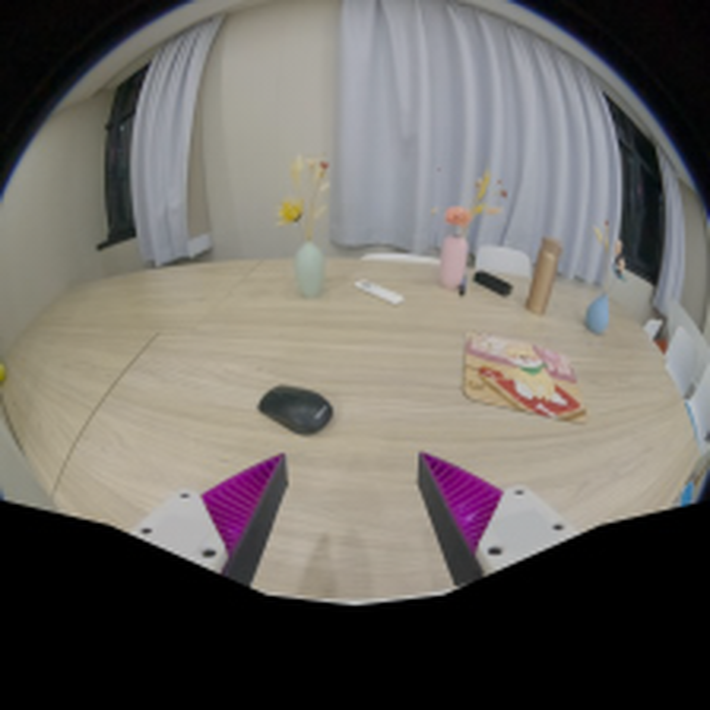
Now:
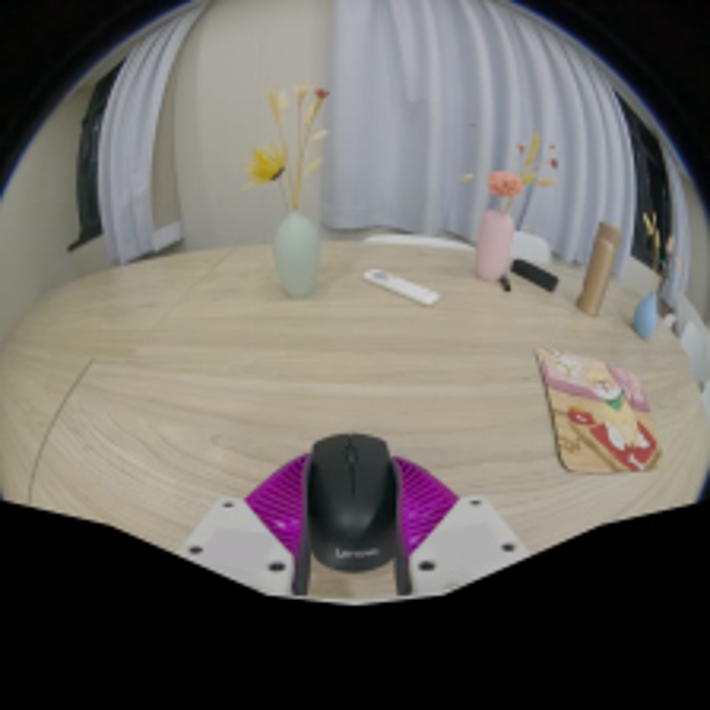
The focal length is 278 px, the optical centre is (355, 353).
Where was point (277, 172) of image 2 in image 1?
[297, 217]
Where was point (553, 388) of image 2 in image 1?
[471, 354]
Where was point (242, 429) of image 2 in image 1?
[276, 364]
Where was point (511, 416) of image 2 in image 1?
[433, 366]
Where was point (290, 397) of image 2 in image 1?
[303, 350]
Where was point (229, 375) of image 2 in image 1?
[267, 339]
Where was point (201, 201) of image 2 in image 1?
[228, 216]
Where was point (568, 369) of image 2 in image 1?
[491, 345]
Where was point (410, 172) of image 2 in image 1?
[403, 198]
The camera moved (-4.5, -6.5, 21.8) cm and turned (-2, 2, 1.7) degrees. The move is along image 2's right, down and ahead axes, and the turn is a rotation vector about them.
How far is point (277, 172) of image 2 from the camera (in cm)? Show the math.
In image 1: (297, 217)
Lens distortion: too large to triangulate
Depth: about 30.7 cm
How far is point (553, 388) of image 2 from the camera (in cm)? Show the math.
In image 1: (471, 354)
Lens distortion: too large to triangulate
Depth: about 27.6 cm
